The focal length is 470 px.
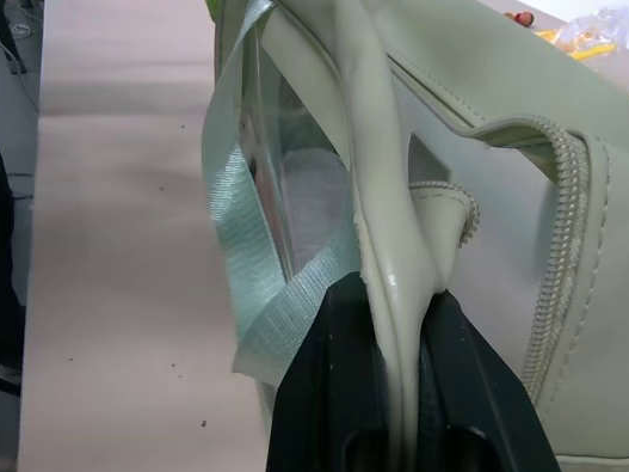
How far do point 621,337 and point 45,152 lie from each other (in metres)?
0.384

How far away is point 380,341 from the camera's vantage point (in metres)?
0.066

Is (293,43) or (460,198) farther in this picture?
(293,43)

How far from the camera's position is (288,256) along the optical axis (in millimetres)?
175

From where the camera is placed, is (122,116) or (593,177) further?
(122,116)

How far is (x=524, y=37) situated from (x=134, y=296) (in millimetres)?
223

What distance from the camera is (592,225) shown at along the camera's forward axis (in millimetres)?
77

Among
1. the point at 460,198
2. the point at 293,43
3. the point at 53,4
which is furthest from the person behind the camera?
the point at 53,4

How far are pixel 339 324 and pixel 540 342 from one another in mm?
39

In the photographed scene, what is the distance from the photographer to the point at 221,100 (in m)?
0.189

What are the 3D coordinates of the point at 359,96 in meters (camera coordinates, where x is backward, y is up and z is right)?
(-0.093, 0.028, 0.009)

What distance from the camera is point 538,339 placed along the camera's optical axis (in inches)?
3.23

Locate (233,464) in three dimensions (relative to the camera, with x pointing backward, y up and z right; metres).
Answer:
(-0.197, -0.095, -0.034)

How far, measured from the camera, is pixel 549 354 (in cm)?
8.2

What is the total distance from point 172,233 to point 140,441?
0.132 metres

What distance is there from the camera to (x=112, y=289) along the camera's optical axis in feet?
0.861

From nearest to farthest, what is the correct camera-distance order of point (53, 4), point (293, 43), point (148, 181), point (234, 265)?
point (293, 43), point (234, 265), point (148, 181), point (53, 4)

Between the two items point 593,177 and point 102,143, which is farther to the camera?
point 102,143

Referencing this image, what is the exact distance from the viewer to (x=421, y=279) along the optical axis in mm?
70

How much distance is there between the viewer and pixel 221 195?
0.619 ft

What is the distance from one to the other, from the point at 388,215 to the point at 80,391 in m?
0.199

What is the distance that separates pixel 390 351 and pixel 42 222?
0.294 meters

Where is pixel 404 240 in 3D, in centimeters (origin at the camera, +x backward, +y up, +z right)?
(-7.3, -0.1, 1.4)
